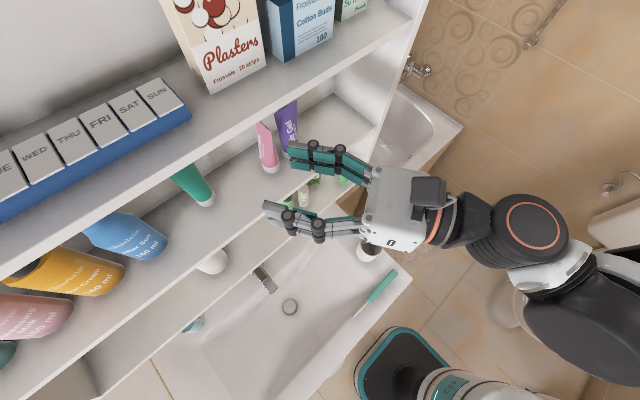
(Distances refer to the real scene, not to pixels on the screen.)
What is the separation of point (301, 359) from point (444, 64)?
1669 millimetres

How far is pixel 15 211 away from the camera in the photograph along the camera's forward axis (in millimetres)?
204

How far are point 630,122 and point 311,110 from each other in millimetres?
1422

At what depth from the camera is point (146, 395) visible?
0.73 metres

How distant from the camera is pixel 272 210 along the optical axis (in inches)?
10.87

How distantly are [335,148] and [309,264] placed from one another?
0.74 meters

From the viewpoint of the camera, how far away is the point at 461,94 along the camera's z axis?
1524mm

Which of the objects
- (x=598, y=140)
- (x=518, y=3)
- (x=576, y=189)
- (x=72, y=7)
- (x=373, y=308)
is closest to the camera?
(x=72, y=7)

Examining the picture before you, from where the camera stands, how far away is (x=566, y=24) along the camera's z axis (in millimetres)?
1031

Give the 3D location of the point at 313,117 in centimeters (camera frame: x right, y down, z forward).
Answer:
(-1.4, -17.7, 54.6)

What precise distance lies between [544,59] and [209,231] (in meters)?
1.56

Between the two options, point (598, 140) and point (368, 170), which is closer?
point (368, 170)

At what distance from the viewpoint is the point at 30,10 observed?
0.658 ft

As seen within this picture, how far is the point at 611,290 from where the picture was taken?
0.22 meters

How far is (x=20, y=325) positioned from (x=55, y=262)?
106 millimetres

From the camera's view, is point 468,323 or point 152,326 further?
point 468,323

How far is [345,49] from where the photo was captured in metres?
0.32

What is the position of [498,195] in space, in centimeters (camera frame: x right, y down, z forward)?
(123.8, -3.1, 176.1)

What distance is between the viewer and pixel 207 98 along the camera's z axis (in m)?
0.27

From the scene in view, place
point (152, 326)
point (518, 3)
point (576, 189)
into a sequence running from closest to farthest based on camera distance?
1. point (152, 326)
2. point (518, 3)
3. point (576, 189)

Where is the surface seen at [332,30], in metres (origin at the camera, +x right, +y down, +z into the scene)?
(0.016, -0.211, 0.317)

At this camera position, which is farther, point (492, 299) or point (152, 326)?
point (492, 299)

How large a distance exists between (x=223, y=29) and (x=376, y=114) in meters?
0.35
